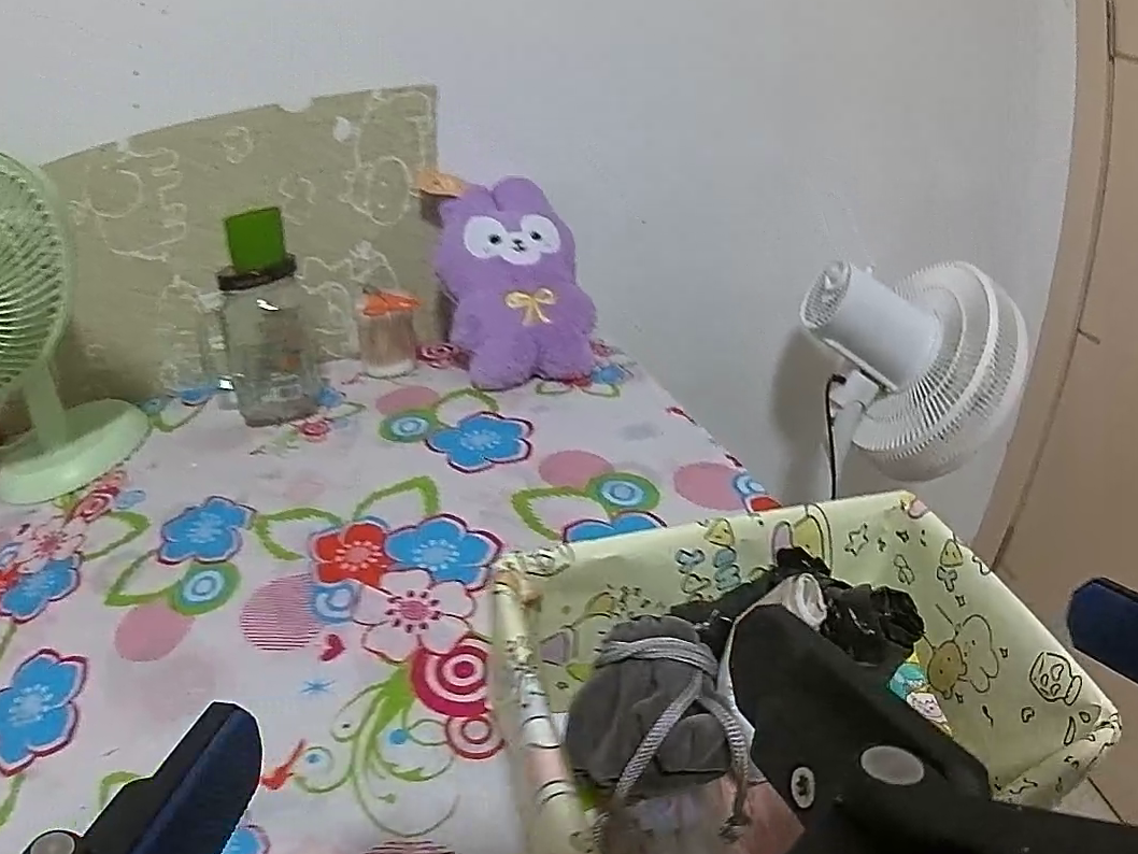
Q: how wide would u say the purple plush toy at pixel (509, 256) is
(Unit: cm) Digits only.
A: 11.6
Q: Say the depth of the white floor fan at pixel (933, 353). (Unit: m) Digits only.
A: 0.643
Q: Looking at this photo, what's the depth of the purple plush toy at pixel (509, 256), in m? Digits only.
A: 0.565
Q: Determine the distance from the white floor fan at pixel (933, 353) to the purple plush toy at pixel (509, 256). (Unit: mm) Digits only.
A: 489
